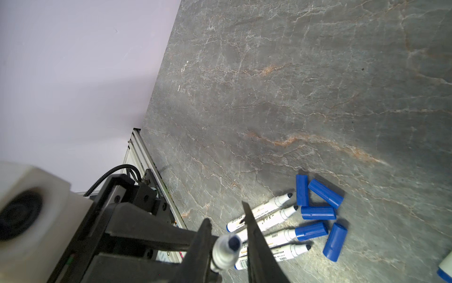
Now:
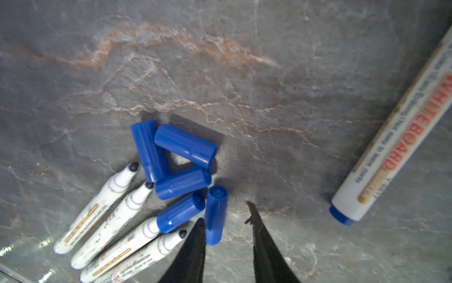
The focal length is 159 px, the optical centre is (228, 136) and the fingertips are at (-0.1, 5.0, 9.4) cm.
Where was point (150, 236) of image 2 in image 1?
[288, 240]
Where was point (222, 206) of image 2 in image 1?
[341, 238]
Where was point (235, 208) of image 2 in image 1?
[349, 245]
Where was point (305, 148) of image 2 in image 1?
[412, 219]
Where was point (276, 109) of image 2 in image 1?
[388, 188]
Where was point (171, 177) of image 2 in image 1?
[311, 207]
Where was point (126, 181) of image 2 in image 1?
[283, 202]
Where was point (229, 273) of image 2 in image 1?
out of view
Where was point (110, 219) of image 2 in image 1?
[267, 219]
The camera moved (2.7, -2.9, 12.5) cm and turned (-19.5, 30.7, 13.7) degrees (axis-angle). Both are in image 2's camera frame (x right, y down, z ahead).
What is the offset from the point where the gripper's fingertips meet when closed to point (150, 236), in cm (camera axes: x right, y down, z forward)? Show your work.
Same point in image 1: (288, 240)
Lens distortion: small
With the camera's turn undone = (288, 240) rotated by (19.5, -30.7, -13.7) degrees = (211, 166)
Parallax in y = 166 − 236 = -70 px
Pixels from centre = 166 − 136 = 30 px
Depth = (focal length × move down − pixels from centre × move ahead) / parallax = (159 × (-2.9) − 30 × 12.5) / (-70) = (-461.1 − 375) / (-70) = -836.1 / (-70) = 11.9 cm
Right of the camera ≈ -5.9 cm
Down from the camera ≈ 7.1 cm
From the fingertips = (right, down, depth) − fingertips = (-5.9, 7.1, 11.9) − (-0.1, 5.0, 9.4) = (-5.8, 2.1, 2.5) cm
If I closed now, would that point be between the fingertips? no
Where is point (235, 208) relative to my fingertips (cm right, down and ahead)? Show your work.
Same point in image 1: (349, 245)
Lens distortion: small, but non-square pixels can throw off triangulation
Depth ≈ 10.8 cm
Right of the camera ≈ 0.4 cm
Down from the camera ≈ 4.6 cm
From the fingertips = (right, down, depth) − fingertips = (0.4, 4.6, 10.8) − (-0.1, 5.0, 9.4) = (0.5, -0.4, 1.4) cm
If I closed now, would that point be between the fingertips? maybe
